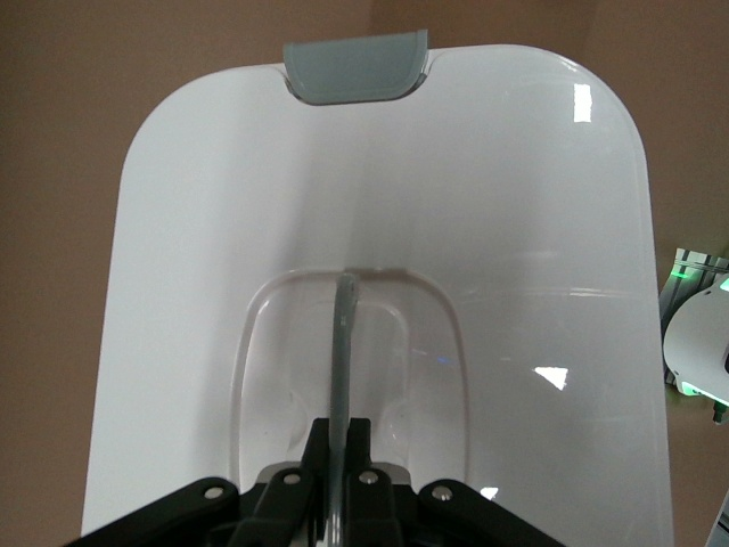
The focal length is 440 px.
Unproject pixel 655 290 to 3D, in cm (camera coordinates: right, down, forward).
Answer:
(10.8, 0.4, 16.5)

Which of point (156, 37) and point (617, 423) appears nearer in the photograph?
point (617, 423)

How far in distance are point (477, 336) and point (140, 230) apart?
14.6 centimetres

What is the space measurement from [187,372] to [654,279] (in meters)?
0.187

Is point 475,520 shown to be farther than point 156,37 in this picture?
No

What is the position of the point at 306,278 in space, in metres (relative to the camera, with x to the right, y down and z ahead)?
(-0.026, 0.000, 0.190)

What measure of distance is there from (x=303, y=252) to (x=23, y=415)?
481mm

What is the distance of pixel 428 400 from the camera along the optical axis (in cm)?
18.0

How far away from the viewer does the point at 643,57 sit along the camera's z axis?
19.28 inches

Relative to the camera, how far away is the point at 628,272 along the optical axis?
0.547 feet

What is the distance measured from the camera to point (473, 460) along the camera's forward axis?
0.571ft

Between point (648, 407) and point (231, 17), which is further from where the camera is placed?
point (231, 17)

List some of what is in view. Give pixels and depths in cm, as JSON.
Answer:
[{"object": "clip", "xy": [355, 68], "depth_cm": 18.1}]

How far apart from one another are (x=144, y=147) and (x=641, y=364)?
21.5cm

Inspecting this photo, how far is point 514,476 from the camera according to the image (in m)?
0.171

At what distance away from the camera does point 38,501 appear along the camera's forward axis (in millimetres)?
509

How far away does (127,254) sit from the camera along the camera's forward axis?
0.598ft

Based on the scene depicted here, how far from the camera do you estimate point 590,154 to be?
16.8 centimetres
